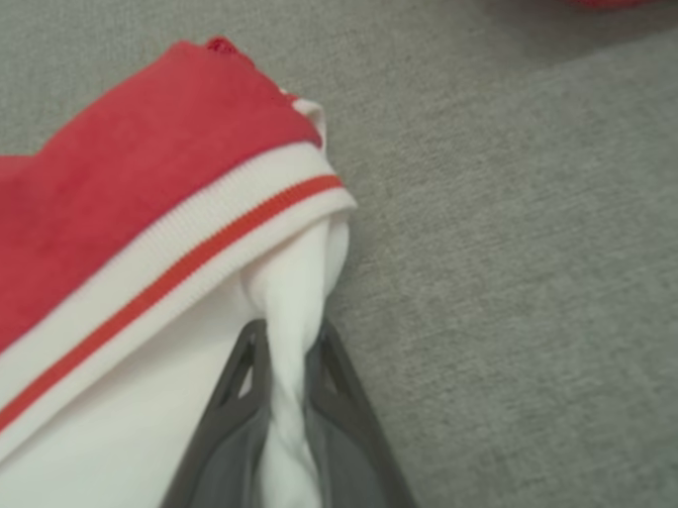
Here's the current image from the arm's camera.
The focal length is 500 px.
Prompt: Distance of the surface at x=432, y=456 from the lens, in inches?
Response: Around 3.5 inches.

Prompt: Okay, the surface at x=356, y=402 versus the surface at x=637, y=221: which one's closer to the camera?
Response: The surface at x=356, y=402.

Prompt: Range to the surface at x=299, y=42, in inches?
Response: Around 6.0 inches.

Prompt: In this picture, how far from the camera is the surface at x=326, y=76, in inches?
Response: Around 5.6 inches.

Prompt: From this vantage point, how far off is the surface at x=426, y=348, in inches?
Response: Around 3.9 inches.

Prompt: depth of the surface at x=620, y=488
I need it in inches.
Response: Around 3.4 inches.

